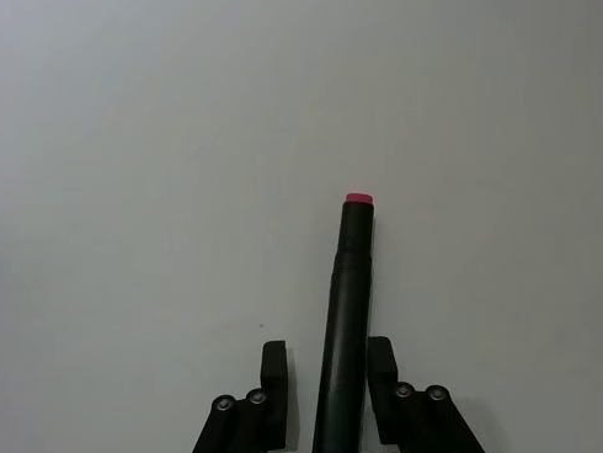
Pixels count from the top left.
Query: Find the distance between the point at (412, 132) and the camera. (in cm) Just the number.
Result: 20.3
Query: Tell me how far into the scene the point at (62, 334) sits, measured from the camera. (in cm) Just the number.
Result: 16.5
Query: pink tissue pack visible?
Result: no
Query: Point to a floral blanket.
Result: not in frame
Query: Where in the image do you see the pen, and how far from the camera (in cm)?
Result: (350, 287), 17.0 cm
